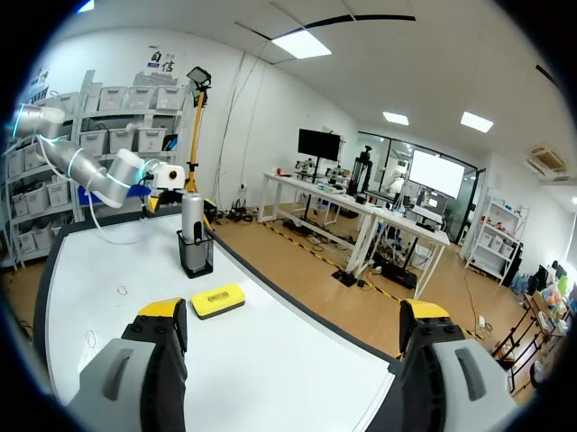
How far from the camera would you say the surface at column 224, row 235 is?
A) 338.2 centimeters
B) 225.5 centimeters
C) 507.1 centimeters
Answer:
B)
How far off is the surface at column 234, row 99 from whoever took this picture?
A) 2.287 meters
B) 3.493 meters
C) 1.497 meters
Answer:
A)
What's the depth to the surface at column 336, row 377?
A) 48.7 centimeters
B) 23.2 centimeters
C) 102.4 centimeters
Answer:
B)
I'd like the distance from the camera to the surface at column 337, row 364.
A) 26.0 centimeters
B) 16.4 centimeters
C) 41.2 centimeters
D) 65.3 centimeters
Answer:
A)
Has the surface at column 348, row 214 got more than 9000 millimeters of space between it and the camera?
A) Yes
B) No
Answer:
B)
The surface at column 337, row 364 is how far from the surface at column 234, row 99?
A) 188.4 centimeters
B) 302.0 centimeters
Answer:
B)
